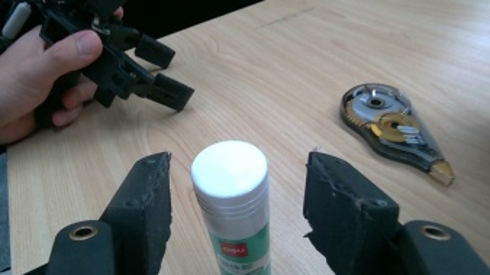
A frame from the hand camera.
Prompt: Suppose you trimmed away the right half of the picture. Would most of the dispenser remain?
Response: no

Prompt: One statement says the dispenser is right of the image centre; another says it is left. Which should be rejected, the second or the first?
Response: the second

